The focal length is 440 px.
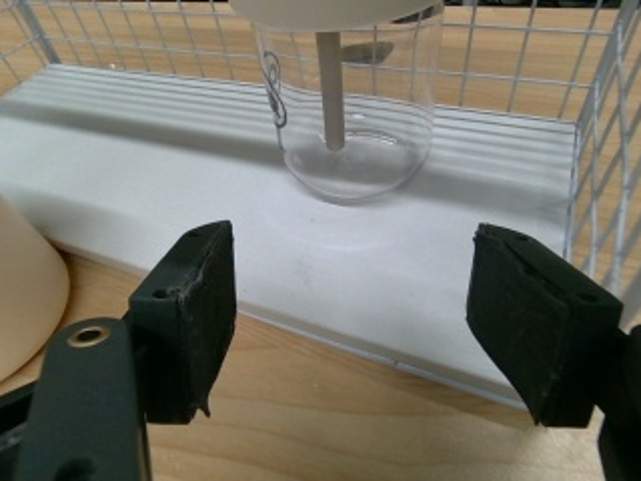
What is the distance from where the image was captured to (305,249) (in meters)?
0.190

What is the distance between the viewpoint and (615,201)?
0.204 m

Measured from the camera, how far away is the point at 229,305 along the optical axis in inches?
3.76

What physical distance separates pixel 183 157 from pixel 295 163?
85 millimetres

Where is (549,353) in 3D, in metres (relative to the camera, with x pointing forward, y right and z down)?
(0.073, 0.039, 0.019)

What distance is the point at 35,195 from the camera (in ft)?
0.797

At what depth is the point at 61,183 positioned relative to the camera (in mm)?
247

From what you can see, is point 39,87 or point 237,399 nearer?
point 237,399

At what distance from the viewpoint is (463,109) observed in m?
0.242

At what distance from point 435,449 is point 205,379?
10.0 cm

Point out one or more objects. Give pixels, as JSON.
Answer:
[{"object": "glass", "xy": [349, 111]}]

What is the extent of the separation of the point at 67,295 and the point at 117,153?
0.095 meters

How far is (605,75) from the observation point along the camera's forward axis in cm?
20.0

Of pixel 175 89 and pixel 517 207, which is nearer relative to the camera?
pixel 517 207

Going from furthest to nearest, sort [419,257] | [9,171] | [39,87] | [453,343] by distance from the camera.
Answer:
[39,87], [9,171], [419,257], [453,343]

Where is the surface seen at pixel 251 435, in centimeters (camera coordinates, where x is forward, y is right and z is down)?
(15.7, -2.5, 7.1)

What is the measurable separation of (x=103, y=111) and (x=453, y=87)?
23.3 cm

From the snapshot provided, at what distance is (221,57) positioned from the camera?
354 mm
